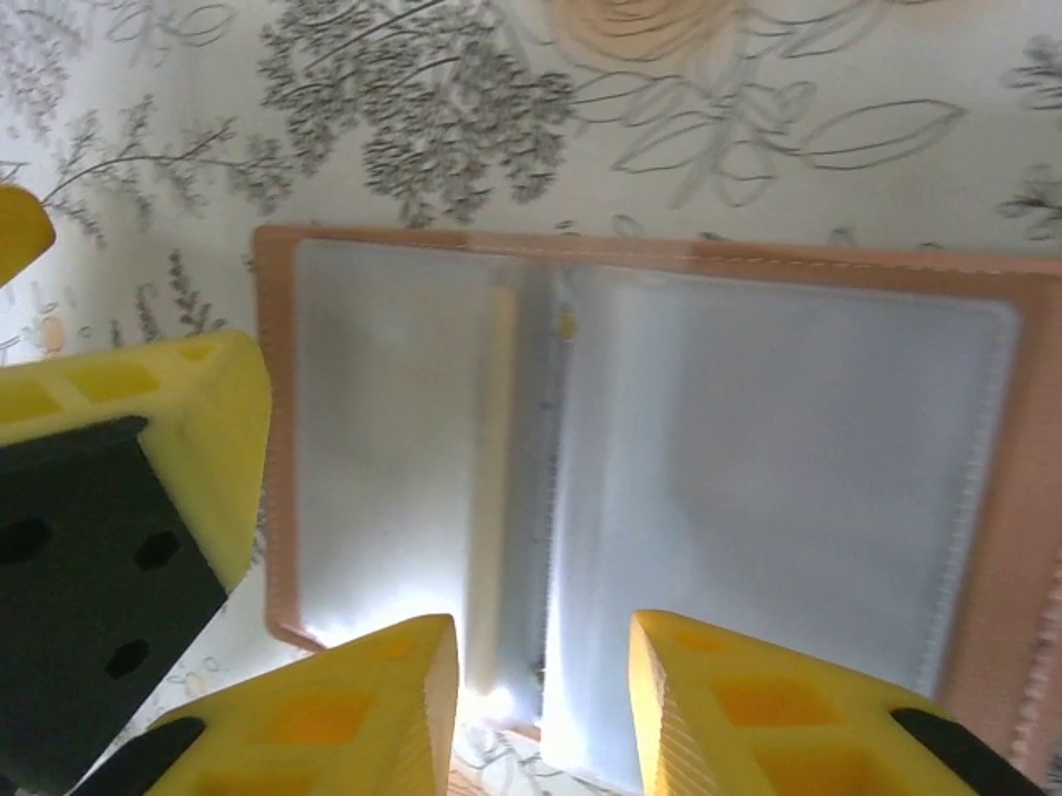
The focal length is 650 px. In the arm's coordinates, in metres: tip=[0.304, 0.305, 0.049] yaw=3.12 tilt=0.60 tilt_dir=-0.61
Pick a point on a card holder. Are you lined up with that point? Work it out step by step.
Card holder: pixel (543, 438)
Going straight down, the gripper lands at: (629, 565)
Error right in the picture ≈ -0.017 m
Error up in the picture ≈ 0.023 m
Picture right, in the arm's axes = (cos(yaw), sin(yaw)) = (cos(3.12), sin(3.12)) = (-1.000, 0.022)
Picture up, in the arm's axes = (-sin(yaw), cos(yaw)) = (-0.022, -1.000)
Move = error right × picture right + error up × picture up = -0.017 × (-1.000, 0.022) + 0.023 × (-0.022, -1.000) = (0.016, -0.023) m
New position = tip + move = (0.304, 0.305) + (0.016, -0.023) = (0.320, 0.282) m
Length of the move = √(0.016² + (-0.023)²) = 0.028 m
Lined up (within 0.02 m)? 0.028 ≥ 0.02, so no
